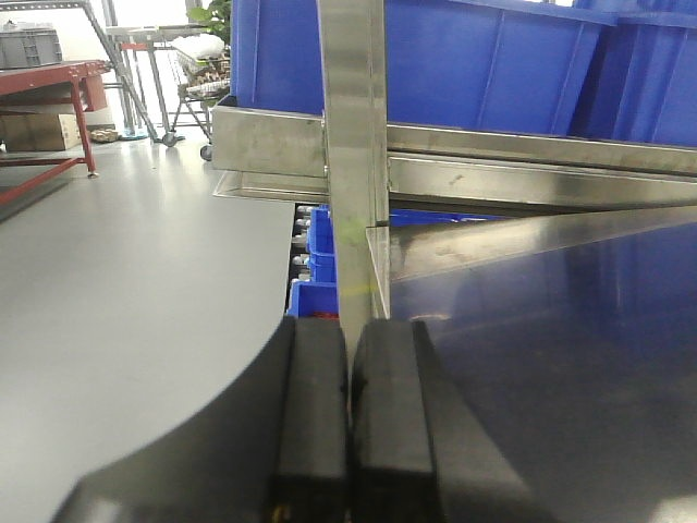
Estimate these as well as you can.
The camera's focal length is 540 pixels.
- Taking pixel (586,203) as the closer one, how much farther is pixel (106,276)?
1) 121.8 inches 2) 58.6 inches 3) 28.2 inches
- 2)
- Taking pixel (484,161) as the closer one, how much farther is pixel (75,217)?
1) 86.6 inches 2) 19.3 inches 3) 40.9 inches
- 1)
- Taking pixel (612,41) as the closer one, how much farther is pixel (68,404)?
1) 47.7 inches 2) 27.5 inches
- 2)
- Pixel (676,421) and pixel (612,41): distance?
1) 21.5 inches 2) 7.5 inches 3) 12.7 inches 4) 4.5 inches
- 1)
- For this image, is pixel (676,421) less than 4.6 inches away from the camera?
1) Yes 2) No
- 2)
- dist pixel (68,404) to pixel (484,161)?
1) 49.7 inches 2) 16.5 inches 3) 23.8 inches 4) 34.4 inches
- 1)
- Now find how far pixel (106,276) is from pixel (586,203).
1) 74.8 inches 2) 35.8 inches
- 1)
